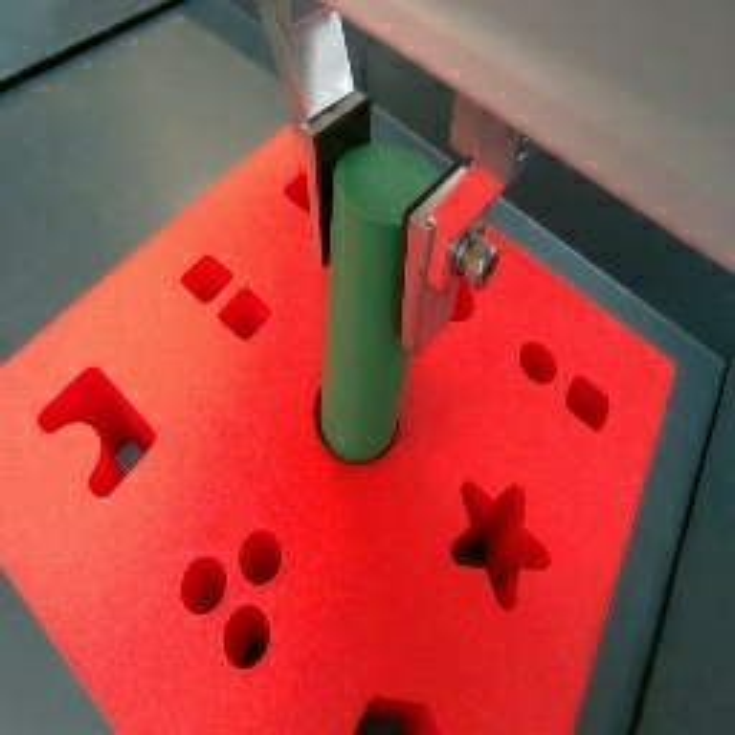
Tell me which of the surface at x=116, y=165 and the surface at x=288, y=598 sits nearer to the lens. Use a full sentence.
Of the surface at x=116, y=165 and the surface at x=288, y=598, the camera is closer to the surface at x=288, y=598.
Of the surface at x=130, y=64 and the surface at x=139, y=569, which sits deeper in the scene? Use a full sentence.
Of the surface at x=130, y=64 and the surface at x=139, y=569, the one sitting further away is the surface at x=130, y=64.
Depth reading at the surface at x=33, y=397? Use a full sentence.
As far as I can tell, the surface at x=33, y=397 is 17.5 cm from the camera.
Estimate the distance from the camera to the surface at x=658, y=282. Use a full sentence.
Seen from the camera, the surface at x=658, y=282 lies at a depth of 29.1 cm.
How far off is the surface at x=139, y=81 from whoever took this picture? Use a full sentence.
In this image, the depth of the surface at x=139, y=81 is roughly 35.2 cm.
